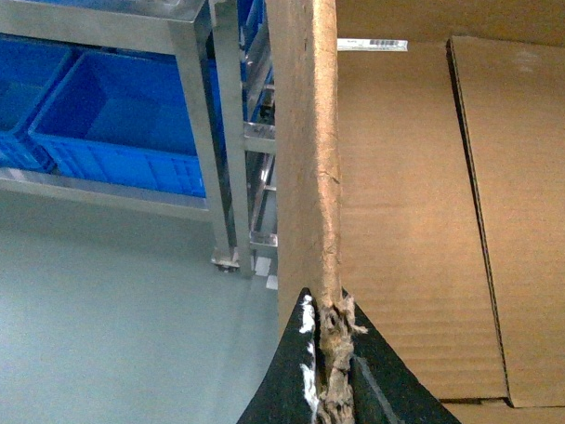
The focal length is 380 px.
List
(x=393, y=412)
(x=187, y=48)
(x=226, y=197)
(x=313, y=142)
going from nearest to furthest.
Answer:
(x=393, y=412) → (x=313, y=142) → (x=187, y=48) → (x=226, y=197)

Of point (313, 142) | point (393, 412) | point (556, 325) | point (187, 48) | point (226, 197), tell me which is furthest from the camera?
point (226, 197)

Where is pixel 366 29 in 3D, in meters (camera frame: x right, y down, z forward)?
(0.071, -0.154, 0.315)

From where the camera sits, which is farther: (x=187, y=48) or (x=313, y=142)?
(x=187, y=48)

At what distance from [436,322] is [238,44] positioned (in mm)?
463

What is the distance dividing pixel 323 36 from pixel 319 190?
3.9cm

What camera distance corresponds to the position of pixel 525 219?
282mm

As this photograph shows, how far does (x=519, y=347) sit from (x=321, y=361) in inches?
9.67

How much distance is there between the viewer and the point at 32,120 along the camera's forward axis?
90.8 centimetres

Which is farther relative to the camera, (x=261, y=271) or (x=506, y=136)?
(x=261, y=271)

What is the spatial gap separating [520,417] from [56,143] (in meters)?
0.977

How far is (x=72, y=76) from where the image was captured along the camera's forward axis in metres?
0.977

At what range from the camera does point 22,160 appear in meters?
0.956

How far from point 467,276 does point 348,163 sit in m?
0.122

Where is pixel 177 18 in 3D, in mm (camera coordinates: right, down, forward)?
(-150, -276, 536)

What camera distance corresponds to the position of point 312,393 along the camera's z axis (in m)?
0.065

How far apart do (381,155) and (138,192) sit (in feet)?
2.632

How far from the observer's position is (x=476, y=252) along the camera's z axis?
0.276m

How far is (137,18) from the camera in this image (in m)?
0.540

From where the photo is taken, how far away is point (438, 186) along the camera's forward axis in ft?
0.953

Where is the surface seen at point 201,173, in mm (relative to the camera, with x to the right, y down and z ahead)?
(-191, -91, 889)

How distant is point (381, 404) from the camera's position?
0.063 m

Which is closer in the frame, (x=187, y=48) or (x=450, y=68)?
(x=450, y=68)
